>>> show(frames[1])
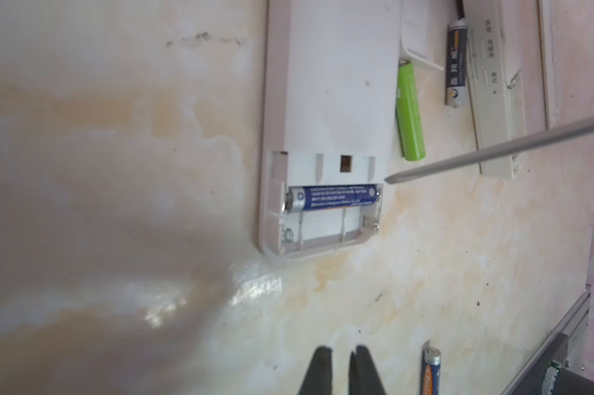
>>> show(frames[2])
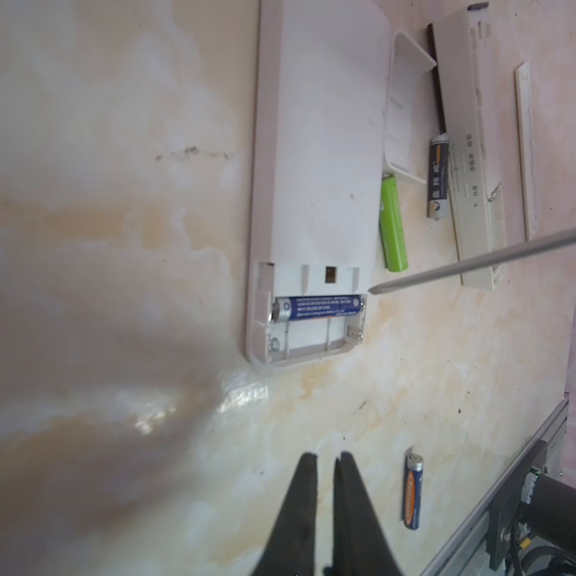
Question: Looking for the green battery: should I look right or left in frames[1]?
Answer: Right.

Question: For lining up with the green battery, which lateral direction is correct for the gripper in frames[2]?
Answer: Right.

